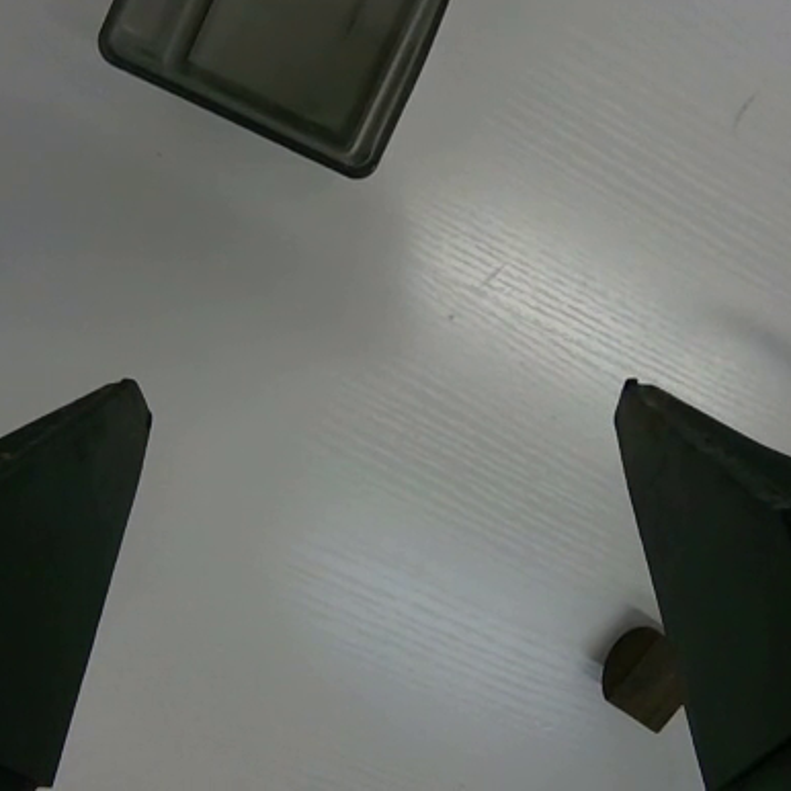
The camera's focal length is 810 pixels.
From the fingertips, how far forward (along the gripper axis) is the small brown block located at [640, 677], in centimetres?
0.7 centimetres.
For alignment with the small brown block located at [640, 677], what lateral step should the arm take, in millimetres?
Right 97 millimetres.
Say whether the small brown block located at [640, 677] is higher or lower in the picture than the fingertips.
Lower.
